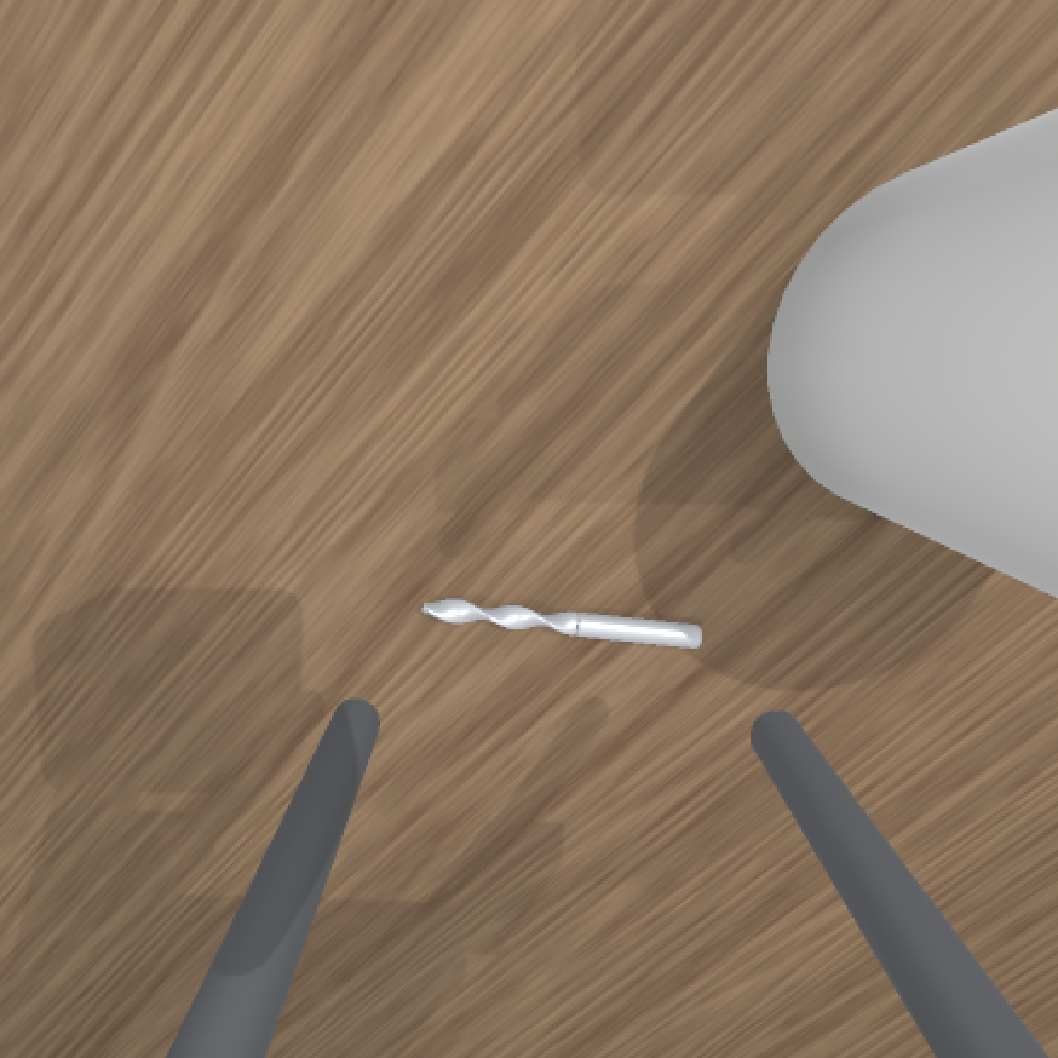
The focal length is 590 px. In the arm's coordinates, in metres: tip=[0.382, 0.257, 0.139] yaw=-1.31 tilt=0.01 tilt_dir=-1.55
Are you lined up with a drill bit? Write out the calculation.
Drill bit: at (572, 623)
Spot straight below the gripper: (544, 590)
Offset right in the image ≈ 0.006 m
Offset up in the image ≈ -0.007 m
Image right, in the arm's axes = (cos(yaw), sin(yaw)) = (cos(-1.31), sin(-1.31)) = (0.258, -0.966)
Image up, in the arm's axes = (-sin(yaw), cos(yaw)) = (0.966, 0.258)
Move = offset right · image right + offset up · image up = 0.006 · (0.258, -0.966) + (-0.007) · (0.966, 0.258) = (-0.005, -0.008) m
Target = tip + move = (0.382, 0.257) + (-0.005, -0.008) = (0.377, 0.249) m
Distance to move = √((-0.005)² + (-0.008)²) = 0.009 m
Lined up (within 0.02 m)? 0.009 < 0.02, so yes
